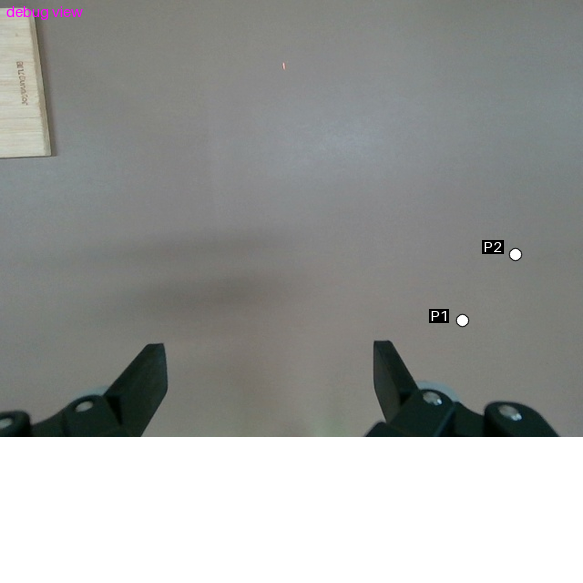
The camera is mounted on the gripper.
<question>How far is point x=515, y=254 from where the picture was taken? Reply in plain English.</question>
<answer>Somewhere near 0.669 m.</answer>
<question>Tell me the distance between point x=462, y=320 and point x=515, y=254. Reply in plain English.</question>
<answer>About 0.162 m.</answer>
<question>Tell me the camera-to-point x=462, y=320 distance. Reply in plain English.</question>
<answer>Looks like 0.682 m.</answer>
